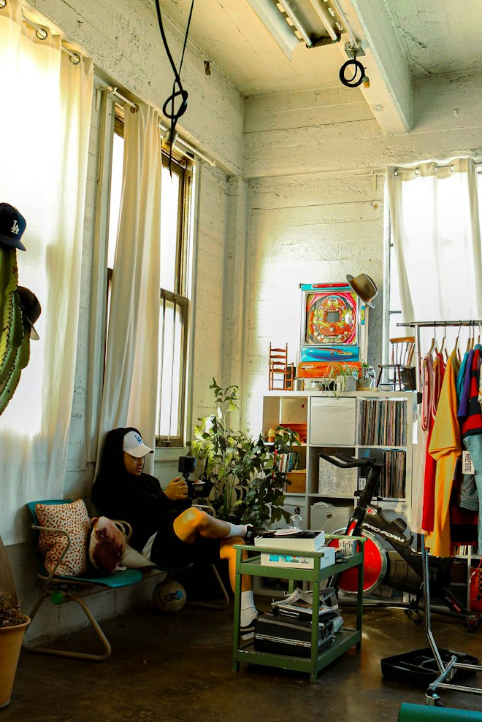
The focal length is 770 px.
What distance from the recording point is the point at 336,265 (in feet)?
23.2

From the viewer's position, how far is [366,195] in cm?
702

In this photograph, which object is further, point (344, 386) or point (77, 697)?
point (344, 386)

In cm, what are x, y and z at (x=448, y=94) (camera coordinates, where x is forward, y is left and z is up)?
(685, -182, 234)

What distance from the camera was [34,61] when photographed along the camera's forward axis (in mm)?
4480

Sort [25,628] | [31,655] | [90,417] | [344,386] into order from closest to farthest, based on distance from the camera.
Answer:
1. [25,628]
2. [31,655]
3. [90,417]
4. [344,386]

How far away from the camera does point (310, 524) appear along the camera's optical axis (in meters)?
6.39

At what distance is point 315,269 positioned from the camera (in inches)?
281

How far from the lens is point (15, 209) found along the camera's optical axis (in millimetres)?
3699

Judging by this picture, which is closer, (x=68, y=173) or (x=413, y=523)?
(x=413, y=523)

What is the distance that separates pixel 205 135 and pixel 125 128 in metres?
1.29

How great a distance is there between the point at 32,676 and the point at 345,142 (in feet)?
17.1

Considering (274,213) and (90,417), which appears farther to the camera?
(274,213)

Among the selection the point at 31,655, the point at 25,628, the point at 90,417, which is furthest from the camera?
the point at 90,417

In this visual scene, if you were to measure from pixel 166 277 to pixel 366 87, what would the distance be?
6.99ft

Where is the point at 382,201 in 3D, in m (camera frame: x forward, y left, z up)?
(6.97, -1.27, 1.43)

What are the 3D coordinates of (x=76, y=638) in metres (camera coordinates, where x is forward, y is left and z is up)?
(4.63, 1.00, -1.68)

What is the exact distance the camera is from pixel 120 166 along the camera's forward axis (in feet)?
18.3

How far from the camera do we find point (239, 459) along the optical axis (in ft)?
20.2

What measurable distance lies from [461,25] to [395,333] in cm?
254

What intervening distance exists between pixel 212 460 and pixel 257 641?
223 centimetres

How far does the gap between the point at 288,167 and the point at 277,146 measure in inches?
9.8

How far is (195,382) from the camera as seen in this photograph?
6.63 m
